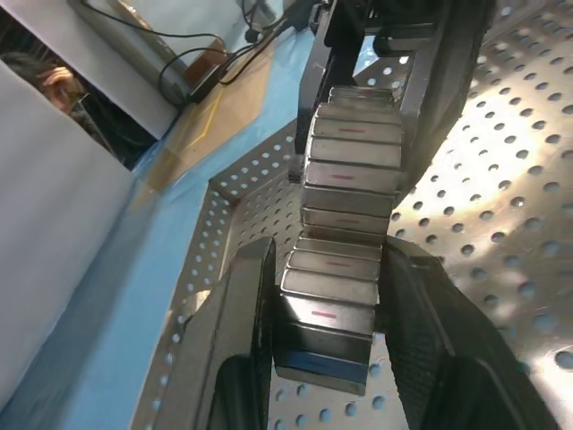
What's the range from the camera to point column 177, row 183? -> Roughly 598 mm
the depth at point column 89, row 27? -> Roughly 841 mm
Point column 328, row 236 further away than point column 223, row 65? -> No
Say whether point column 551, row 54 is located less than 420 mm from the camera that shot this. -> Yes
Taking point column 372, row 303 as the closer one, how much farther is point column 425, row 163? -> Roughly 30 mm
If you measured straight from point column 551, row 54 to point column 425, row 163 with a ruler, what would you get? -> Roughly 180 mm
what is distance between point column 223, row 65 and point column 328, row 236 -> Roughly 918 mm
